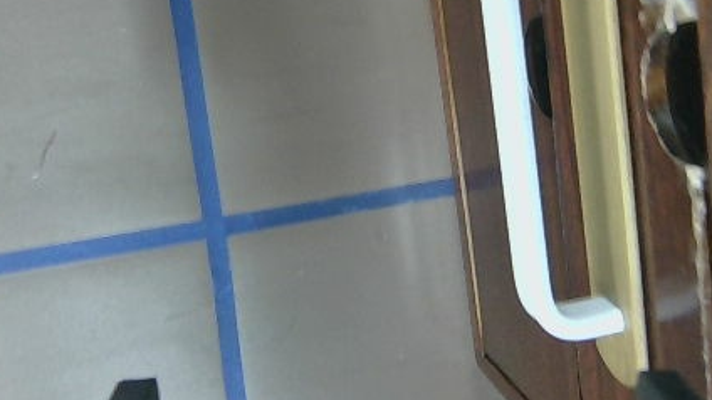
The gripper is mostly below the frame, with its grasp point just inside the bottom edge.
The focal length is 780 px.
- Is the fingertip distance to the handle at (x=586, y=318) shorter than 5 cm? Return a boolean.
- false
